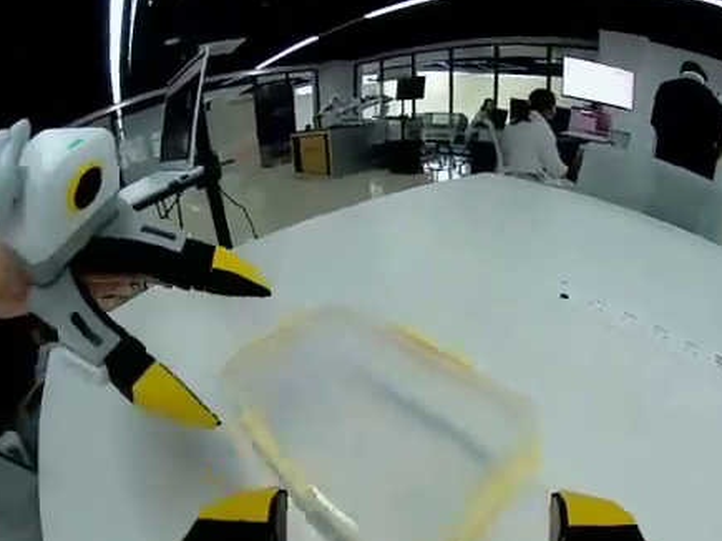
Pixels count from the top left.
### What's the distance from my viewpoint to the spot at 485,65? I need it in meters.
approx. 4.520 meters

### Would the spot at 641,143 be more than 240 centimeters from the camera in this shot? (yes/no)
yes

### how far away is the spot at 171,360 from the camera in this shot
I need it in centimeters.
approx. 32.5 centimeters

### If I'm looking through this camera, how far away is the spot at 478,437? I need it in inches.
approx. 8.2 inches

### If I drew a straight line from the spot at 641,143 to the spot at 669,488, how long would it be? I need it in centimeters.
approx. 452.8 centimeters

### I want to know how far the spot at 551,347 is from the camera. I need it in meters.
approx. 0.281 meters

